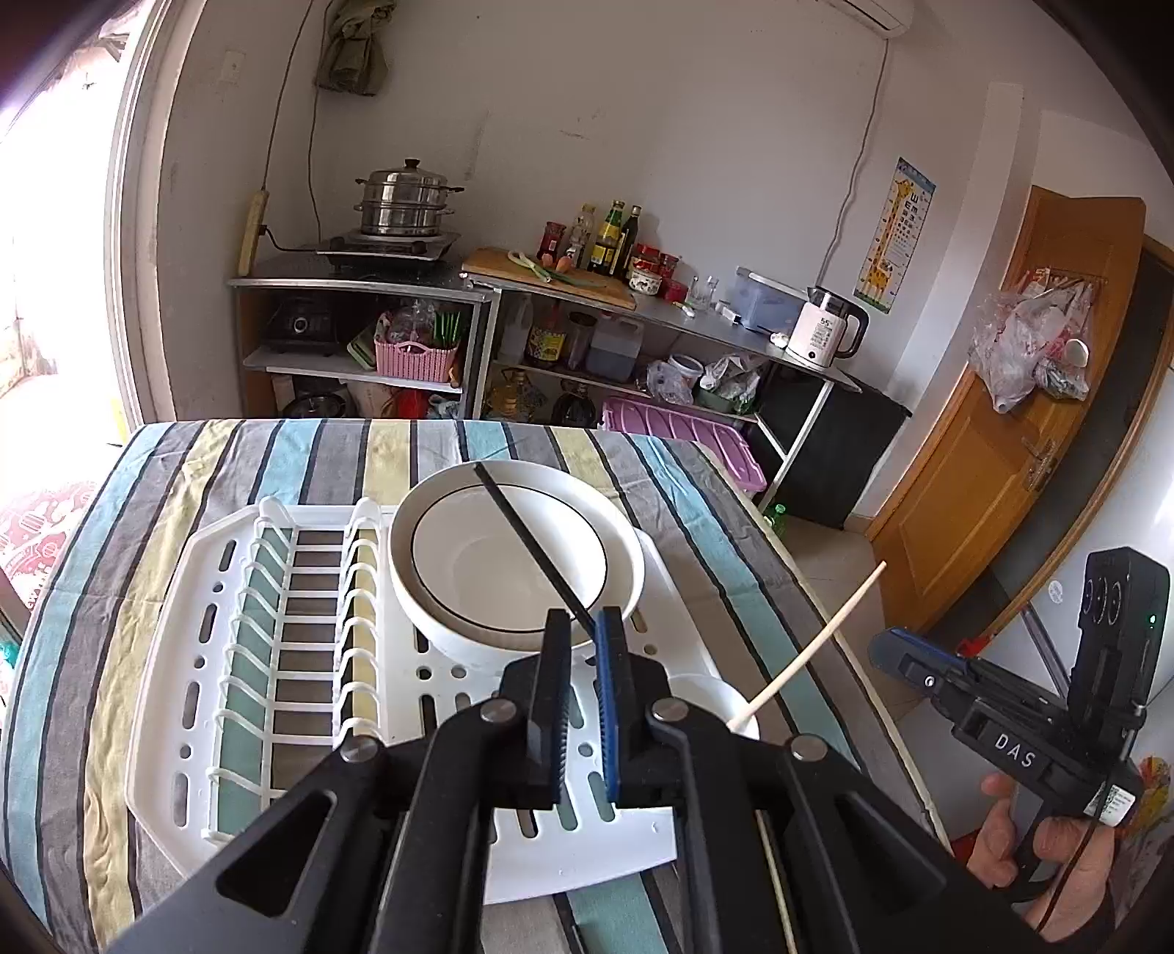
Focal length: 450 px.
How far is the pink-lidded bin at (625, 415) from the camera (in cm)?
154.1
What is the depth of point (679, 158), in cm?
113.0
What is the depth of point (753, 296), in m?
1.263
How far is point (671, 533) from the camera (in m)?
0.436
